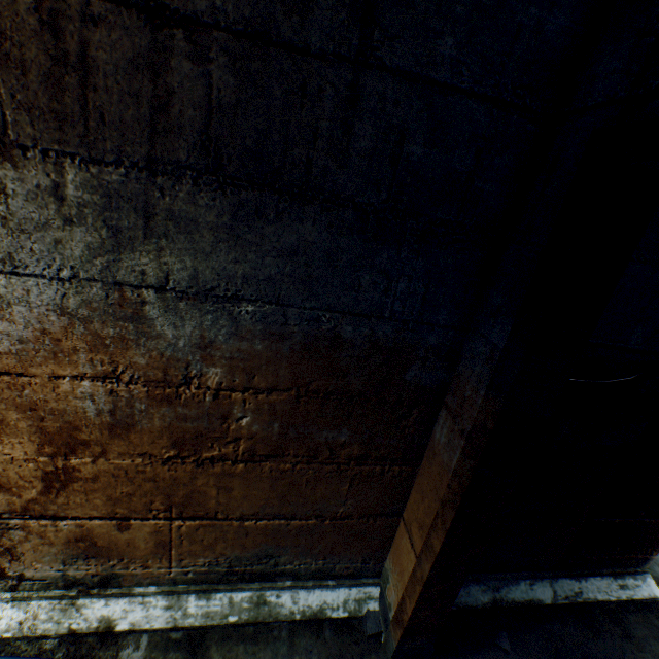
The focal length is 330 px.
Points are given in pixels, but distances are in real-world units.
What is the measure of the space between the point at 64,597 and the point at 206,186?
184 centimetres

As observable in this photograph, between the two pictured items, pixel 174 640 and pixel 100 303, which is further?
pixel 174 640

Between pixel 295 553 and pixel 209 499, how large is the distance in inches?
20.8

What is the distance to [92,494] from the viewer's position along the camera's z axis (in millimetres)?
1267

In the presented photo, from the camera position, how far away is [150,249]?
3.12 ft

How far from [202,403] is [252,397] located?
177mm

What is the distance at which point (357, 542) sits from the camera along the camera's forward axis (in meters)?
1.59

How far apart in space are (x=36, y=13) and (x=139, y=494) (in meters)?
1.46

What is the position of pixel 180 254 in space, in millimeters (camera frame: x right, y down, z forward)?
(-437, -219, 968)

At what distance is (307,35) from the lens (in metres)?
0.79

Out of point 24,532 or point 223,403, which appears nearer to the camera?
point 223,403

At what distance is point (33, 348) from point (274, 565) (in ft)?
4.50

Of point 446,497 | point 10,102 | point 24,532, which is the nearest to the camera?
point 10,102

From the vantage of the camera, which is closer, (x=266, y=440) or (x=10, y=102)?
(x=10, y=102)

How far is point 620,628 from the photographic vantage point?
187 cm

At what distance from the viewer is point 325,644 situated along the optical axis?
1569mm

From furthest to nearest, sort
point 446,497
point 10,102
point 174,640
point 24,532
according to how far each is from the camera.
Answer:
point 174,640
point 24,532
point 446,497
point 10,102

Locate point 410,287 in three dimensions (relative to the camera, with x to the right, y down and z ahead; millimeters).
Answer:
(272, -140, 1107)

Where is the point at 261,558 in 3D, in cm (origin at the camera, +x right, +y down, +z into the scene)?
(-32, 107, 154)

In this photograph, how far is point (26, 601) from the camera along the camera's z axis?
1.42 metres

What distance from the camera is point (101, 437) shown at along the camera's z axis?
1172 mm

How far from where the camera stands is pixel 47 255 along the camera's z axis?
3.02 feet

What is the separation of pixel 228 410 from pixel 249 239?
62 cm
